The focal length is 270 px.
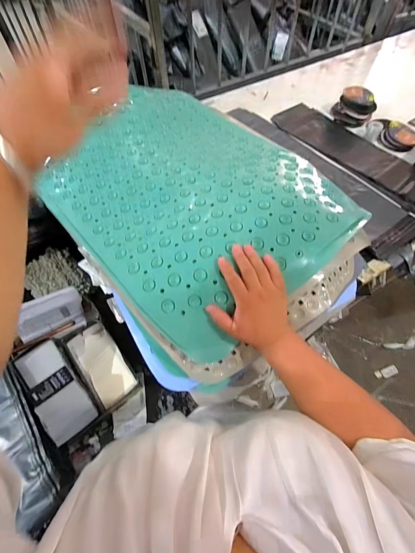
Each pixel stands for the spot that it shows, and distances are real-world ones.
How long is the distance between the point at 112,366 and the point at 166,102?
71.0 centimetres

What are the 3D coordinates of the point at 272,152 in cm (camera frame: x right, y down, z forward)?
(14.8, -28.1, 62.1)

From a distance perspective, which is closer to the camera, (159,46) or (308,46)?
(159,46)

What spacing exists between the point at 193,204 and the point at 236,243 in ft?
0.437

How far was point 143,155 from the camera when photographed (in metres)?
0.624

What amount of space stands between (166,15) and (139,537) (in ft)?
7.070

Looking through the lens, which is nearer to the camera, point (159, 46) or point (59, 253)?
point (59, 253)

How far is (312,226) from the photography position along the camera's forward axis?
47.2 cm

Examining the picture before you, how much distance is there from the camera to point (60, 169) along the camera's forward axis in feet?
2.158

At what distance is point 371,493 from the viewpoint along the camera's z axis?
0.228 meters

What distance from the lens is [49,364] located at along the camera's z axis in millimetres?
623

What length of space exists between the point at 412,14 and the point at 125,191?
245.8 centimetres

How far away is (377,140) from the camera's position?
1163mm

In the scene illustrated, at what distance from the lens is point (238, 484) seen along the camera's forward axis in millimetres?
234

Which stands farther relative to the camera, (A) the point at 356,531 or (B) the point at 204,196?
(B) the point at 204,196

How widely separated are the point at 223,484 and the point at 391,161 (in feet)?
4.246

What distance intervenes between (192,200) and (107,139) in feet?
0.998

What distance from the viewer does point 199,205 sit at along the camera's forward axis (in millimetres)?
525

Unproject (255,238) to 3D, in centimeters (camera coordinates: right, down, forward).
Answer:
(8.2, -6.5, 46.3)

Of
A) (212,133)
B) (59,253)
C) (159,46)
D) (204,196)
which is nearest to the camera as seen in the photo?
(204,196)

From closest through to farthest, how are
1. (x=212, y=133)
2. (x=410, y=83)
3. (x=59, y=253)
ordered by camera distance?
(x=212, y=133), (x=59, y=253), (x=410, y=83)

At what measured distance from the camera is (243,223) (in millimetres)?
479

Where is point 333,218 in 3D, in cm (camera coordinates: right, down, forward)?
(22.6, -10.3, 48.9)
